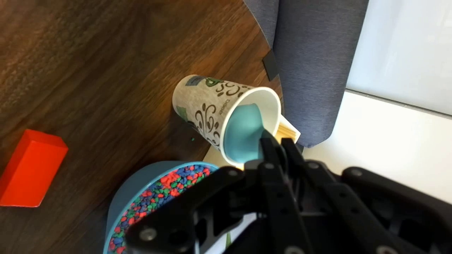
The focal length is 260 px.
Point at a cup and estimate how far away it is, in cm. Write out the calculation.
Position in the image: (207, 97)
Endpoints: (201, 135), (249, 85)
Size in pixels = √((249 − 201)² + (135 − 85)²) = 69 px
Real size ≈ 7.2 cm
Distance = focal length × real size / size in pixels = 260 × 7.2 / 69 = 27.1 cm
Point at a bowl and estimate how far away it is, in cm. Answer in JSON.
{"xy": [143, 181], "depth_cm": 27.5}
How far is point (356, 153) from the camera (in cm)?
159.3
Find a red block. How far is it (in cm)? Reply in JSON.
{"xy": [41, 149], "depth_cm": 21.6}
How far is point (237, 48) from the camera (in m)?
0.370
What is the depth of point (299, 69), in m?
1.354
